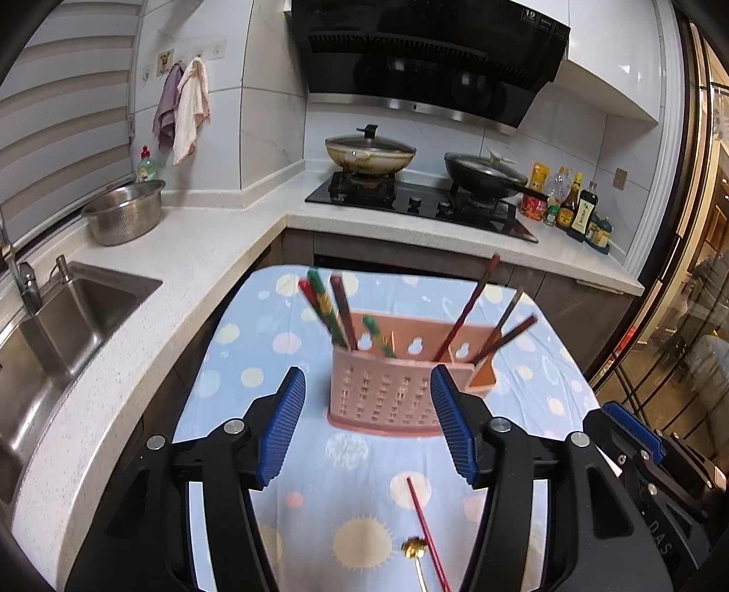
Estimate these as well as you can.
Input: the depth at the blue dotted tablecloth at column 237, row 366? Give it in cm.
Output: About 37.8 cm.
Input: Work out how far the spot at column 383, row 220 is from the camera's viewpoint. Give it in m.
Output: Looks like 0.744 m.
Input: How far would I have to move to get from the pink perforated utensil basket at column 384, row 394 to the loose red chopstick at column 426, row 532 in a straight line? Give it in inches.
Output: roughly 6.8 in
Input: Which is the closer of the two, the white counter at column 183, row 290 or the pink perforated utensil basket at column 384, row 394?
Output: Pretty sure it's the pink perforated utensil basket.
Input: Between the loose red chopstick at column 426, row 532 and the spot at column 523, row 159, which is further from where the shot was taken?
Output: It would be the spot at column 523, row 159.
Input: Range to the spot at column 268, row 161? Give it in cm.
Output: The depth is 83.9 cm.
